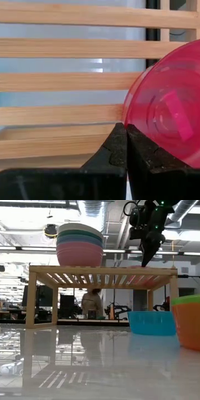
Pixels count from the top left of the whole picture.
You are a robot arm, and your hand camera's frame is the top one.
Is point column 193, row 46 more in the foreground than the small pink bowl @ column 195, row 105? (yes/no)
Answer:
Yes.
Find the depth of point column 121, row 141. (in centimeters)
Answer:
7.9 cm.
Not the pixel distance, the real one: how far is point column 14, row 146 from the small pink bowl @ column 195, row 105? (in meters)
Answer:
0.154 m.
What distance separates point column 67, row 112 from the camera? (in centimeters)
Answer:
14.9 cm.
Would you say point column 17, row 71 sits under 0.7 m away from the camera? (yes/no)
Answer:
Yes.
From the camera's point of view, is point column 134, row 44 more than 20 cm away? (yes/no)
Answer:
No.
